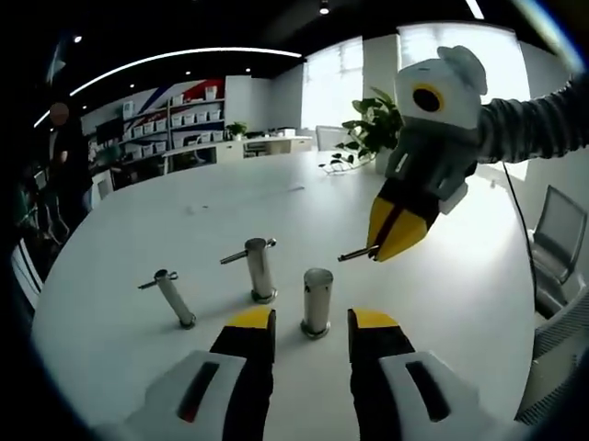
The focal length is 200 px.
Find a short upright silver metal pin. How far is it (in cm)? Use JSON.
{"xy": [317, 298], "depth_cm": 12.7}
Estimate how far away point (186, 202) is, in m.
0.415
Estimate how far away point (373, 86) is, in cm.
220.7
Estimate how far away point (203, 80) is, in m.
3.701
